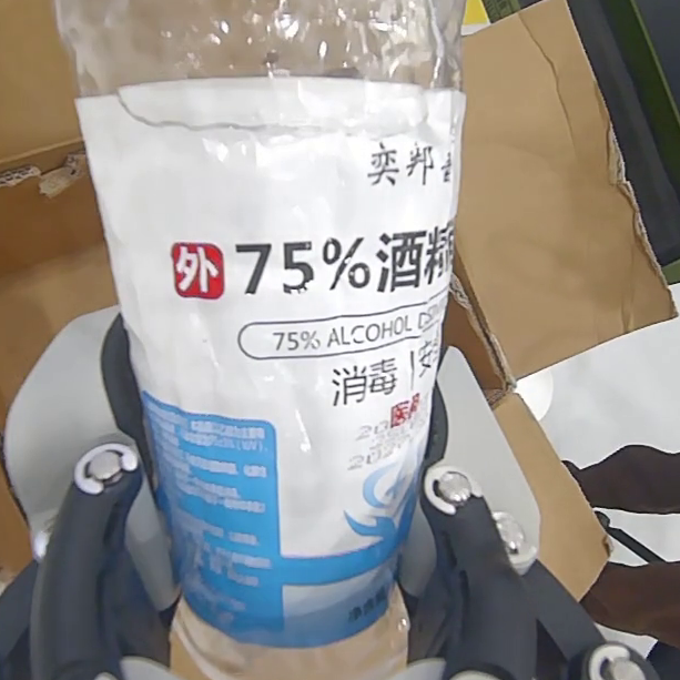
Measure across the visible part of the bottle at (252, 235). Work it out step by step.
True span ≈ 5.5 cm
Edge pixels: (105, 235), (453, 235)
Span in pixels = 453 - 105 = 348 px
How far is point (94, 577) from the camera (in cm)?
7.1
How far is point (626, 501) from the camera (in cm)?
108.9
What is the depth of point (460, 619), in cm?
7.0
